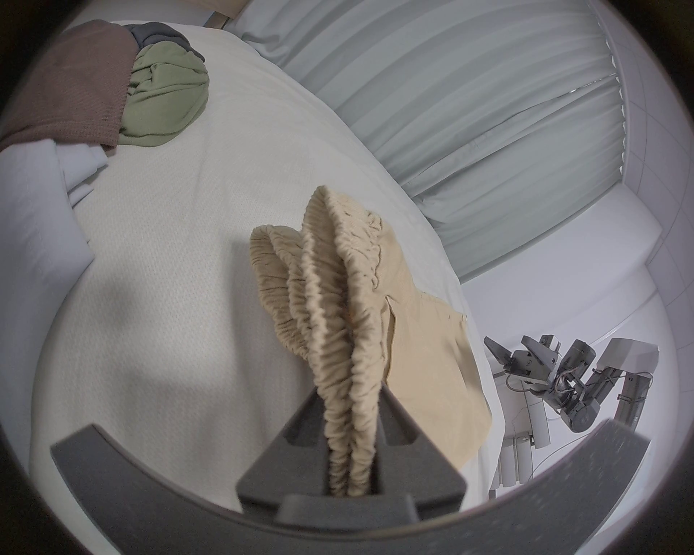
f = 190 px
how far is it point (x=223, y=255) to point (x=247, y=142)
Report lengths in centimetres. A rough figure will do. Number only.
14
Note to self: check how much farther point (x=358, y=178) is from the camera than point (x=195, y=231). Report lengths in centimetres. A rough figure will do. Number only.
28
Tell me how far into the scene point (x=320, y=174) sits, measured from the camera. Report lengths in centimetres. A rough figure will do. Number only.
23
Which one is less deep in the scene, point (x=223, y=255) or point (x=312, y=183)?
point (x=223, y=255)
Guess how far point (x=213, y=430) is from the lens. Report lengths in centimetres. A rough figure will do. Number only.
5
